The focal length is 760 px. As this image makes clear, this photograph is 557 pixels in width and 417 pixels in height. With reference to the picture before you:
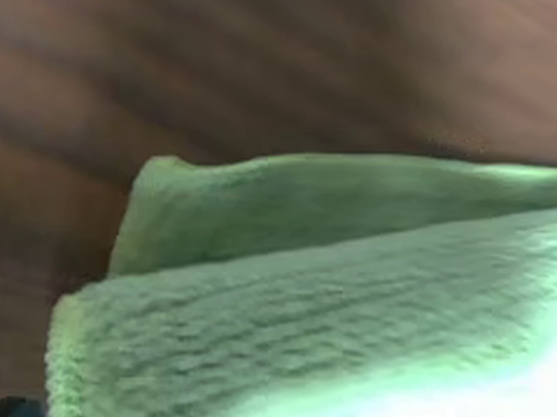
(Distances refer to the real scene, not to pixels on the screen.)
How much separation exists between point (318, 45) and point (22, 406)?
0.108 metres

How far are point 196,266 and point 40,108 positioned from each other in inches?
1.67

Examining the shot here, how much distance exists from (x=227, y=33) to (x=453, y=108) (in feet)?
0.205

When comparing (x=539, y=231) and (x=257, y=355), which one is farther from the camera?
(x=539, y=231)

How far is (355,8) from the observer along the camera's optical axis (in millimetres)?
179

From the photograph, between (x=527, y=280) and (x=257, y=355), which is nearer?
(x=257, y=355)

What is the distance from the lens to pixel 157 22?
15.8 centimetres

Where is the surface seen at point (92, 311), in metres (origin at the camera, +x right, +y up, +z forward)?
(-0.032, -0.018, 0.136)

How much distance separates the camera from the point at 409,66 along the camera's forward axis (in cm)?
18.5

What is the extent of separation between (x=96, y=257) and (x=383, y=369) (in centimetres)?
6.0

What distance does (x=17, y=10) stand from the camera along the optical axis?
0.146m

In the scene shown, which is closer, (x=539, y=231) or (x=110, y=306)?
(x=110, y=306)

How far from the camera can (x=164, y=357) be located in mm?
137

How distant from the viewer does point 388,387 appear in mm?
152

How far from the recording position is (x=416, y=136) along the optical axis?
0.185 metres

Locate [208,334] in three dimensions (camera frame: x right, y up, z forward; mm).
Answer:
(-12, -23, 140)

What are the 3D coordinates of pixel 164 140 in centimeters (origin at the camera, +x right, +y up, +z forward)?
(-2.3, 1.4, 15.8)

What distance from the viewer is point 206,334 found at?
0.460 ft

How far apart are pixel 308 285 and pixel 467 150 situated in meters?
0.067

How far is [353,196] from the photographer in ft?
0.572

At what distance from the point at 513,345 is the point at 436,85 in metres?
0.067
